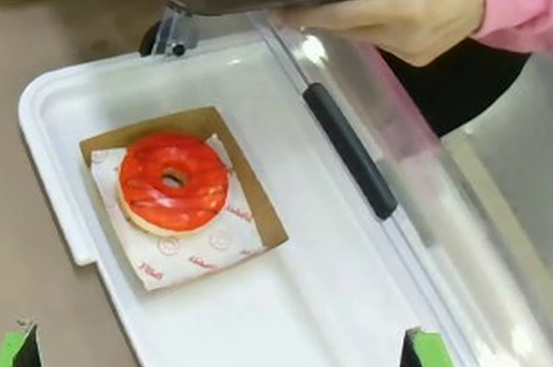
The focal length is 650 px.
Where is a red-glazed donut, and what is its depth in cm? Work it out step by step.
Position in the image: (173, 179)
Endpoints: (119, 183), (227, 183)
Apparent size = 227 - 119 = 108 px
Real size ≈ 8.8 cm
Depth = focal length · real size / apparent size = 650 · 8.8 / 108 = 53.0 cm
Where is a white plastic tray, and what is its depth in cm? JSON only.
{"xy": [269, 358], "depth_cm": 49.5}
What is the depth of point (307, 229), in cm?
56.6
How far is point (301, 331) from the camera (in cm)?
51.3
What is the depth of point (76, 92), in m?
0.567
